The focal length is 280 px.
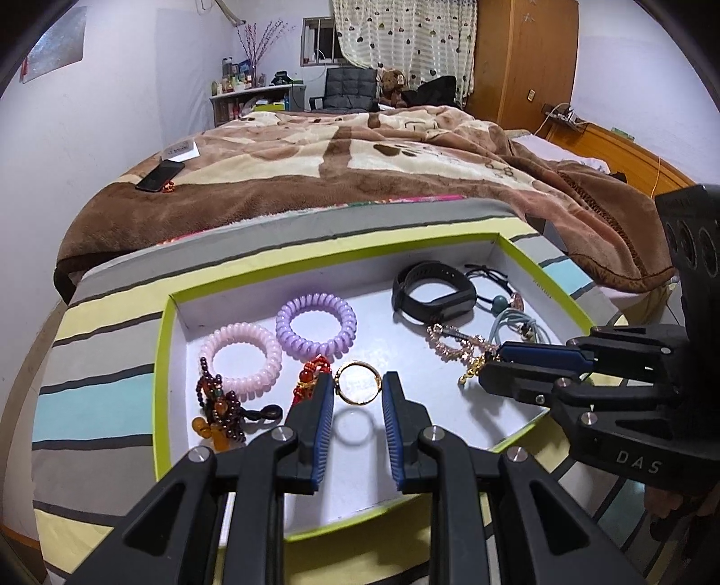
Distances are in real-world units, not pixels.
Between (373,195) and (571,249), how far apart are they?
43.5cm

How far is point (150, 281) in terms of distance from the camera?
20.5cm

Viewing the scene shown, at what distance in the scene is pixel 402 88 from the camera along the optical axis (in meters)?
1.708

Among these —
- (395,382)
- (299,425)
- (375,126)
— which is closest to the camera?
(299,425)

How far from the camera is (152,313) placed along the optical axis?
0.180 m

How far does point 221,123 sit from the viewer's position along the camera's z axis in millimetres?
1785

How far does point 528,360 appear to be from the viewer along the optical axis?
0.134 meters

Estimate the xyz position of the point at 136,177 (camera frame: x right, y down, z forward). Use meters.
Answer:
(-0.578, -0.345, 0.494)

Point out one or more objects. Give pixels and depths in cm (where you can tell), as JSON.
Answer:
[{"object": "wooden wardrobe", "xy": [523, 59]}, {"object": "black phone", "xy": [159, 174], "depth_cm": 52.2}, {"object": "purple spiral tie", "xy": [314, 330]}, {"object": "dark bead bracelet", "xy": [216, 406]}, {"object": "brown blanket", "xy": [361, 179], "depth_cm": 53.1}, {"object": "striped cloth", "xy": [98, 388]}]

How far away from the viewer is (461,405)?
0.475 ft

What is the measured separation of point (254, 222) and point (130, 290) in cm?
14.8

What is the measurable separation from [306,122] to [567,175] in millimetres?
1130

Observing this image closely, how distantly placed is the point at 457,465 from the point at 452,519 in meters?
0.019

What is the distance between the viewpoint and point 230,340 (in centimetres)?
16.5

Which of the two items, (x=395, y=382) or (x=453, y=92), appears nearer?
(x=395, y=382)

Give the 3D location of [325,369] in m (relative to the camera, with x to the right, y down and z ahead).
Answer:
(-0.017, 0.033, 0.147)

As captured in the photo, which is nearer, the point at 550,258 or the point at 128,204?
the point at 550,258

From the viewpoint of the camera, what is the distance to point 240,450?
0.074 metres
